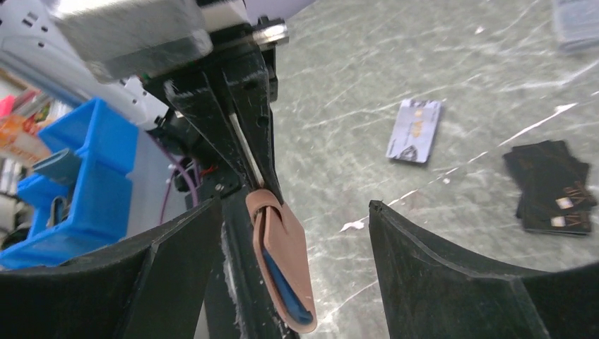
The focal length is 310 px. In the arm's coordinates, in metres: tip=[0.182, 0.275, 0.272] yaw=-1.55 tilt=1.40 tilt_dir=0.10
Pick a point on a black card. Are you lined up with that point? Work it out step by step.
Black card: at (554, 186)
Where the gripper would land if lowered vertically: (393, 285)
Offset right in the picture ≈ 0.187 m
Offset up in the picture ≈ 0.089 m
Picture right, in the arm's axes = (cos(yaw), sin(yaw)) = (cos(-1.55), sin(-1.55)) = (0.021, -1.000)
Picture up, in the arm's axes = (-sin(yaw), cos(yaw)) = (1.000, 0.021)
Move = offset right × picture right + offset up × picture up = 0.187 × (0.021, -1.000) + 0.089 × (1.000, 0.021) = (0.093, -0.185) m
New position = tip + move = (0.182, 0.275) + (0.093, -0.185) = (0.275, 0.090) m
Distance to move = √(0.093² + (-0.185)²) = 0.207 m
Lined up (within 0.02 m)? 0.207 ≥ 0.02, so no
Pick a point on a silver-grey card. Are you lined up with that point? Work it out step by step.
Silver-grey card: at (414, 130)
Where the gripper would land if lowered vertically: (393, 285)
Offset right in the picture ≈ 0.059 m
Offset up in the picture ≈ 0.199 m
Picture right, in the arm's axes = (cos(yaw), sin(yaw)) = (cos(-1.55), sin(-1.55)) = (0.021, -1.000)
Picture up, in the arm's axes = (-sin(yaw), cos(yaw)) = (1.000, 0.021)
Move = offset right × picture right + offset up × picture up = 0.059 × (0.021, -1.000) + 0.199 × (1.000, 0.021) = (0.200, -0.055) m
New position = tip + move = (0.182, 0.275) + (0.200, -0.055) = (0.382, 0.220) m
Distance to move = √(0.200² + (-0.055)²) = 0.207 m
Lined up (within 0.02 m)? 0.207 ≥ 0.02, so no
